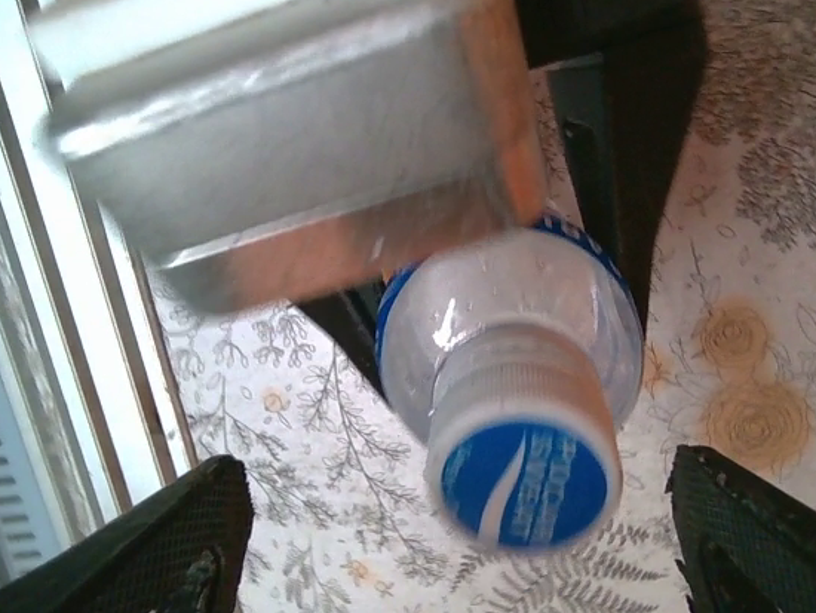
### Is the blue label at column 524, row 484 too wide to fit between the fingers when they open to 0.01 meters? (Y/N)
Y

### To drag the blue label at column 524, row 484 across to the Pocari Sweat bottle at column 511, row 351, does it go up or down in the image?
up

